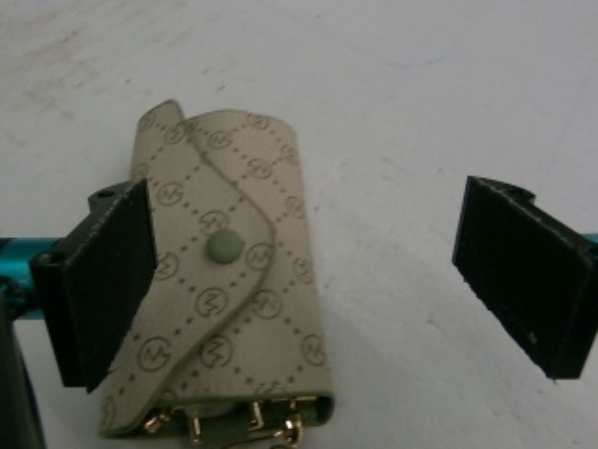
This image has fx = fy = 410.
Estimate how far from the lens the spot at 273,75 is. Reply in plain English. -> The z-distance from the camera to the spot at 273,75 is 8.0 inches.
Given the key pouch seen at 227,300 and the spot at 137,167, return the one closer to the camera. Reply in plain English. -> The key pouch seen at 227,300 and the spot at 137,167 differ in depth, and the closer of them is the key pouch seen at 227,300.
When you look at this photo, can you tell me which of the two, the spot at 105,274 or the spot at 156,395, is positioned farther away from the camera that took it? Reply in plain English. -> Of the spot at 105,274 and the spot at 156,395, the more distant from the viewpoint is the spot at 156,395.
